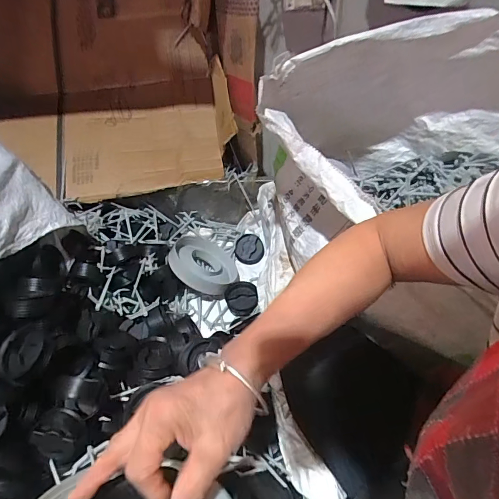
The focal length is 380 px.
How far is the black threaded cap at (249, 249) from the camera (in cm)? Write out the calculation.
Edges: (249, 233), (249, 265)
Actual size ~ 8.0 cm
Size in the image = 265 - 233 = 32 px
Distance = focal length * actual size / size in the image = 380 * 8.0 / 32 = 95.0 cm
